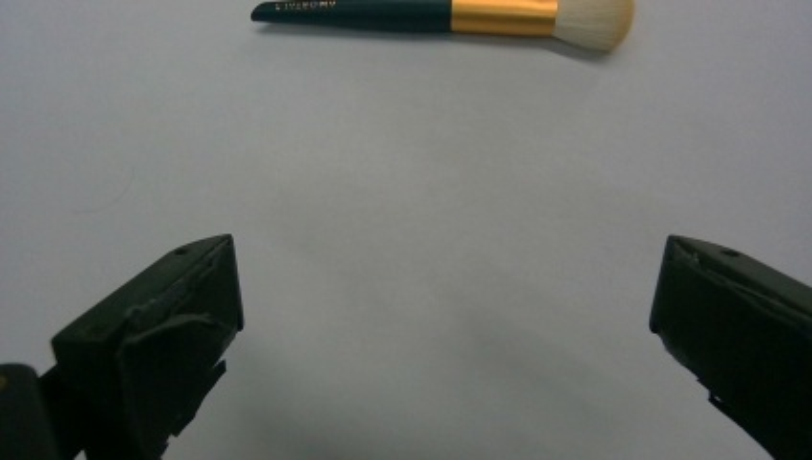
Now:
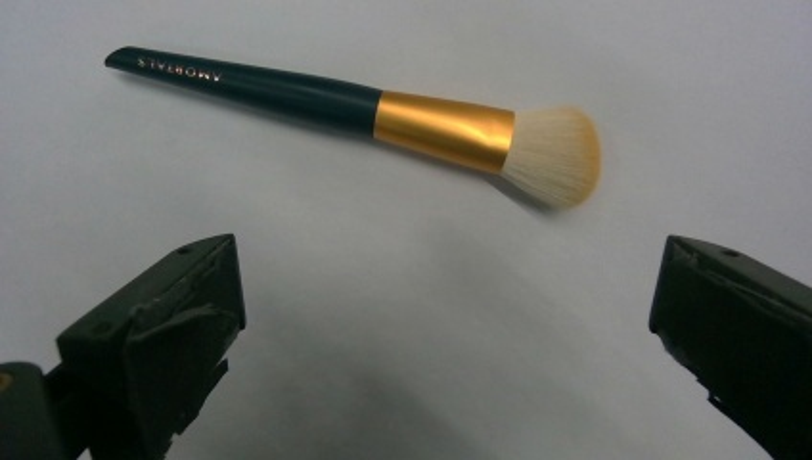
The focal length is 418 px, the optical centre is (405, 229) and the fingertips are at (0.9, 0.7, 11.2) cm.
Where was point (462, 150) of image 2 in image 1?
[521, 19]
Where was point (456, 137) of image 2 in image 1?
[516, 11]
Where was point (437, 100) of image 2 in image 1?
out of view
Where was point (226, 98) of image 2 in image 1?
[339, 26]
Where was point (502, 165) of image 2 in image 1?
[554, 25]
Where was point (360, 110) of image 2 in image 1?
[439, 6]
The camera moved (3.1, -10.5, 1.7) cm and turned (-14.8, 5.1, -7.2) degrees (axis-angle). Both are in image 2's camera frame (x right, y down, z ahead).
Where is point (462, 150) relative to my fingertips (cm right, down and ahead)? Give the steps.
Same point in image 1: (521, 19)
Lens distortion: small
Without the rotation = (521, 19) rotated by (14.8, -5.1, 7.2) degrees = (536, -114)
Shift in y = -114 - 150 = -264 px
Pixels from centre = -114 - 229 = -343 px
Depth = (focal length * move down - pixels from centre * move ahead) / shift = (418 * (-10.5) - (-343) * 1.7) / (-264) = (-4389 - (-583.1)) / (-264) = -3805.9 / (-264) = 14.4 cm
Right of the camera = (x - centre x) * depth / focal length = (462 - 405) * 14.4 / 418 = 2.0 cm
Down from the camera = (y - centre y) * depth / focal length = (150 - 229) * 14.4 / 418 = -2.7 cm
From the fingertips = (right, down, depth) - fingertips = (2.0, -2.7, 14.4) - (0.9, 0.7, 11.2) = (1.1, -3.4, 3.2) cm
Between the fingers? no
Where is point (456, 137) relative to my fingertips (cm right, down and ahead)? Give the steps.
Same point in image 1: (516, 11)
Lens distortion: small
Without the rotation = (516, 11) rotated by (14.8, -5.1, 7.2) degrees = (532, -126)
Shift in y = -126 - 137 = -263 px
Pixels from centre = -126 - 229 = -355 px
Depth = (focal length * move down - pixels from centre * move ahead) / shift = (418 * (-10.5) - (-355) * 1.7) / (-263) = (-4389 - (-603.5)) / (-263) = -3785.5 / (-263) = 14.4 cm
Right of the camera = (x - centre x) * depth / focal length = (456 - 405) * 14.4 / 418 = 1.8 cm
Down from the camera = (y - centre y) * depth / focal length = (137 - 229) * 14.4 / 418 = -3.2 cm
From the fingertips = (right, down, depth) - fingertips = (1.8, -3.2, 14.4) - (0.9, 0.7, 11.2) = (0.9, -3.9, 3.2) cm
Between the fingers? no
